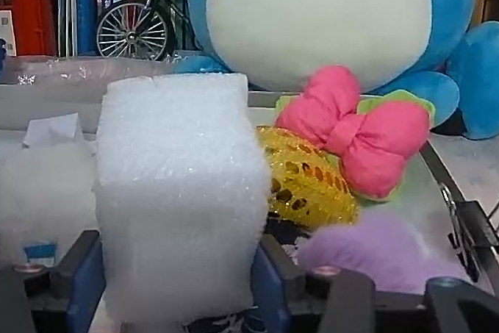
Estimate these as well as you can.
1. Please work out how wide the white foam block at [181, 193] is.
40 mm
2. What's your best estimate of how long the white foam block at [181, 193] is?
72 mm
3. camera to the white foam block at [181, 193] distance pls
123 mm
